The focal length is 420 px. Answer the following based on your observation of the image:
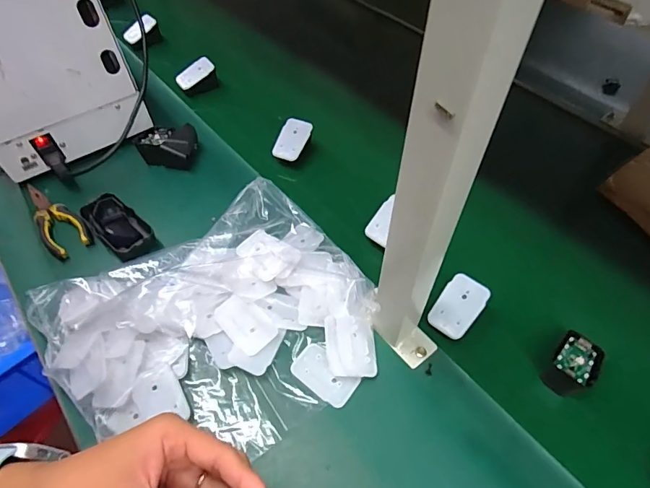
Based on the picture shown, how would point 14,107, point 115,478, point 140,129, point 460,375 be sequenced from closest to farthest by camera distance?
point 115,478 < point 460,375 < point 14,107 < point 140,129

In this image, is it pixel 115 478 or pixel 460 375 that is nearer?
pixel 115 478

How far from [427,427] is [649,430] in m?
0.238

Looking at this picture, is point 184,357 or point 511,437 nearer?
point 511,437

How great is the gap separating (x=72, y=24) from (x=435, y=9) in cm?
49.8

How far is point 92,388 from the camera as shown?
16.87 inches

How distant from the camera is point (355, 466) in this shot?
1.300 ft

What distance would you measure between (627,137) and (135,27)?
90.9 cm

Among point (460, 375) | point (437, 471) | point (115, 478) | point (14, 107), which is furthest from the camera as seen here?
point (14, 107)

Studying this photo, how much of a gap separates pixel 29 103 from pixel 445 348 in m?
0.605

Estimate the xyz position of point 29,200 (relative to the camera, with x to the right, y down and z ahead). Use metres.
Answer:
(-0.421, -0.062, 0.601)

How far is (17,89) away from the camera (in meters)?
0.532

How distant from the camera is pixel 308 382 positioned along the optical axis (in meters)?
0.442

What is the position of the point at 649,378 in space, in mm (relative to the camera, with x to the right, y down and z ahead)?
(362, 150, 470)

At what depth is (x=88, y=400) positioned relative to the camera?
1.368 feet

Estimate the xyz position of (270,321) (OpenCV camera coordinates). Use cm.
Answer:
(-6.1, 8.6, 46.8)

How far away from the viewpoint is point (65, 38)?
519mm

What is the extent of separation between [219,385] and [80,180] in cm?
40.2

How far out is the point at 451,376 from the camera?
0.442 m

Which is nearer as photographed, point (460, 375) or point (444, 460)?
point (444, 460)

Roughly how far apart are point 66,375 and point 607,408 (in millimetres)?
572

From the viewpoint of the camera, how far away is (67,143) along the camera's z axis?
0.609 metres

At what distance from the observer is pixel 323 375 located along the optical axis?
1.463 ft
